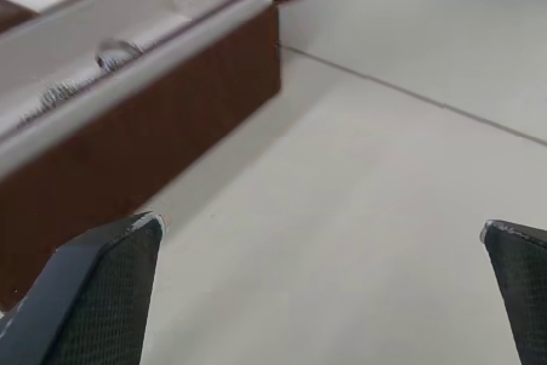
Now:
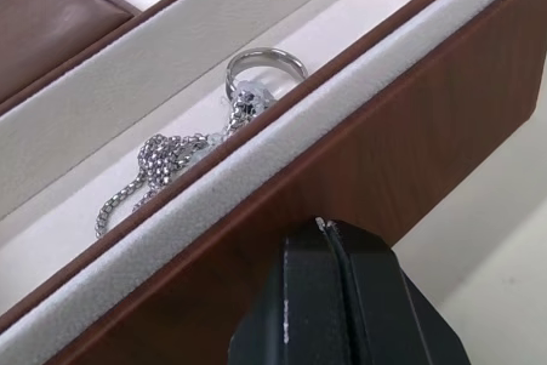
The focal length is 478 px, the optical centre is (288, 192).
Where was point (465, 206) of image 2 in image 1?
[244, 135]
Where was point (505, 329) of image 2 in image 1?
[262, 184]
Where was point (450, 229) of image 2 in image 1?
[236, 145]
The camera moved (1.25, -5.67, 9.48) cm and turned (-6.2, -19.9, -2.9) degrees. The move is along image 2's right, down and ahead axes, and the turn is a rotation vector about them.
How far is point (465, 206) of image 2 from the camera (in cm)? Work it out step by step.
In image 1: (244, 135)
Lens distortion: small
Corrected for the turn = (244, 135) rotated by (6.2, 19.9, 2.9) degrees = (418, 81)
Disparity in y = 81 - 206 = -125 px
Pixels from centre = 81 - 192 = -111 px
Depth = (focal length × move down - pixels from centre × move ahead) / disparity = (478 × (-5.67) - (-111) × 9.48) / (-125) = (-2710.26 - (-1052.28)) / (-125) = -1657.98 / (-125) = 13.3 cm
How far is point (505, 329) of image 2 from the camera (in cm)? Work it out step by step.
In image 1: (262, 184)
Lens distortion: small
Corrected for the turn = (262, 184) rotated by (6.2, 19.9, 2.9) degrees = (435, 133)
Disparity in y = 133 - 329 = -196 px
Pixels from centre = 133 - 192 = -59 px
Depth = (focal length × move down - pixels from centre × move ahead) / disparity = (478 × (-5.67) - (-59) × 9.48) / (-196) = (-2710.26 - (-559.32)) / (-196) = -2150.94 / (-196) = 11.0 cm
